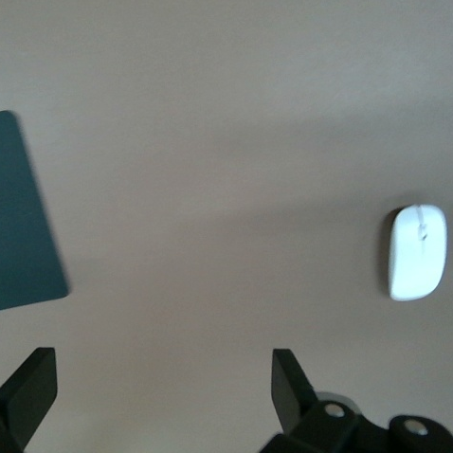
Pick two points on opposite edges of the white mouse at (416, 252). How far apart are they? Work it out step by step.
Physical span ≈ 6.2 cm
Edges: (391, 251), (445, 254)
Span in the image = √((445 − 391)² + (254 − 251)²) = 54 px
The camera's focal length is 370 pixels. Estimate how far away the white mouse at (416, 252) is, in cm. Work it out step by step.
Depth = focal length × physical span ÷ span in the image = 370 × 6.2 ÷ 54 = 42.5 cm
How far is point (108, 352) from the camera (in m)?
0.441
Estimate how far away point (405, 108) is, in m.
0.386
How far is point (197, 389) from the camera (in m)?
0.462
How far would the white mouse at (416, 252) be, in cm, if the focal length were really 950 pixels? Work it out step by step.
Depth = focal length × physical span ÷ span in the image = 950 × 6.2 ÷ 54 = 109.1 cm
